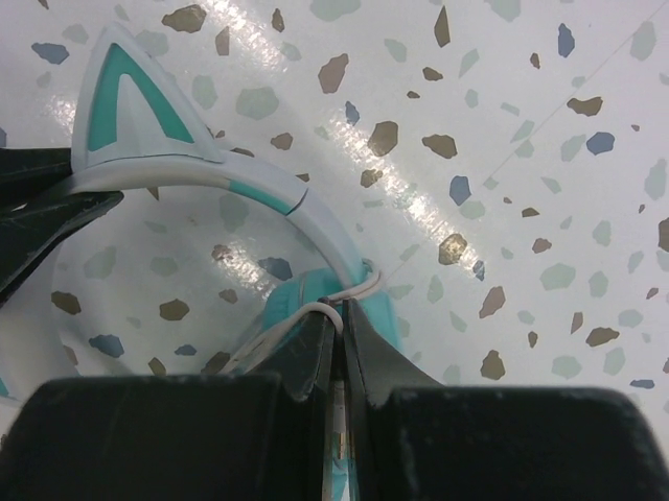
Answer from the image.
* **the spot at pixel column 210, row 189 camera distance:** 21.2 cm
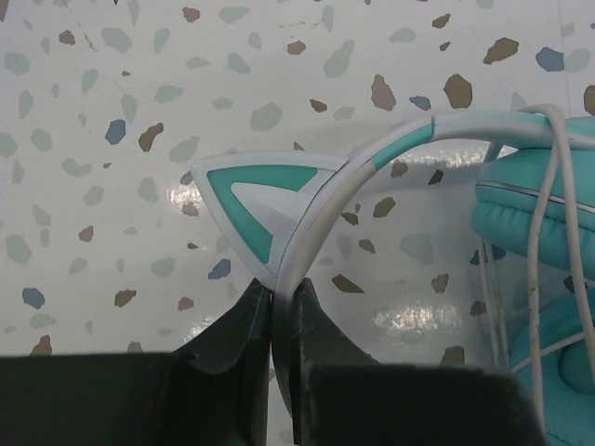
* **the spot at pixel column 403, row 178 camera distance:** 19.8 cm
